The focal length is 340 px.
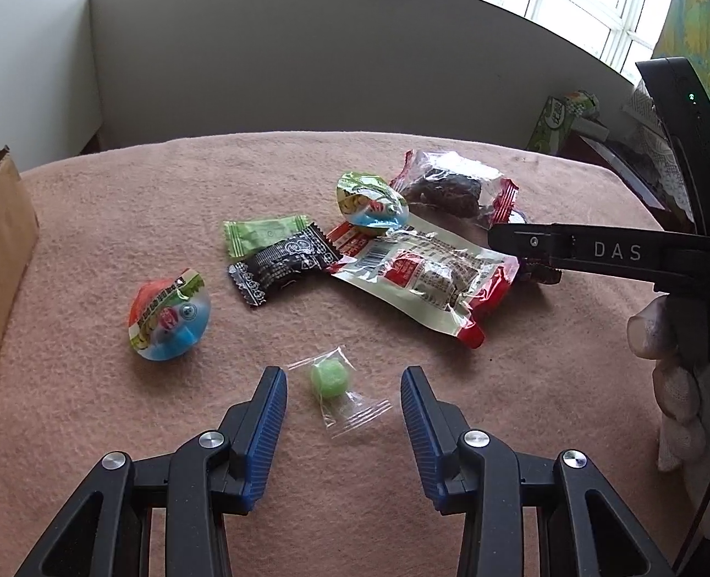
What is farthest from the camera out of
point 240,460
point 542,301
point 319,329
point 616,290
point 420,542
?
point 616,290

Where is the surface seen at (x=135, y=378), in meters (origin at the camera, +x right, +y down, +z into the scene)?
(-0.091, 0.038, 0.116)

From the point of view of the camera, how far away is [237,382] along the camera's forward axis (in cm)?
12.6

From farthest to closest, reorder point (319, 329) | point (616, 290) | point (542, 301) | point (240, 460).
point (616, 290) → point (542, 301) → point (319, 329) → point (240, 460)

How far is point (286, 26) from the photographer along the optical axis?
1.642 ft

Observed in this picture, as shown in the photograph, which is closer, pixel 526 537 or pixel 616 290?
pixel 526 537

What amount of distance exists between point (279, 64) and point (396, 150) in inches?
19.01

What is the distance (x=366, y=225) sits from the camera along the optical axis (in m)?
0.175

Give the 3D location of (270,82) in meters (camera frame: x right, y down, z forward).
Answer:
(-0.170, -0.425, 0.588)

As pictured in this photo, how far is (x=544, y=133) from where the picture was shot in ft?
2.567

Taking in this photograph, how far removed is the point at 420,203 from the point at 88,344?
21.0 cm

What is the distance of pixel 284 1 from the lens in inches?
18.05

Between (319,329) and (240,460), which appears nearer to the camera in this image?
(240,460)

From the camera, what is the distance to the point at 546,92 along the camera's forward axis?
2.349 feet

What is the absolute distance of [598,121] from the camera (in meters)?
0.712

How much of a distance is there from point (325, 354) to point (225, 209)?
4.34 inches

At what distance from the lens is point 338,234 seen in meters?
0.189

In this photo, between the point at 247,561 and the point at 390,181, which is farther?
the point at 390,181

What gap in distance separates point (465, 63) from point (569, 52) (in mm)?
351

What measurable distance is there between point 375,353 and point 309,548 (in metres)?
0.086

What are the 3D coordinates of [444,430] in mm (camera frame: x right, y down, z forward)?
(23, 36, 80)

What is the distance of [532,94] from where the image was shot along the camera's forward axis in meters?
0.721

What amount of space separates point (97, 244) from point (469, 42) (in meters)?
0.806
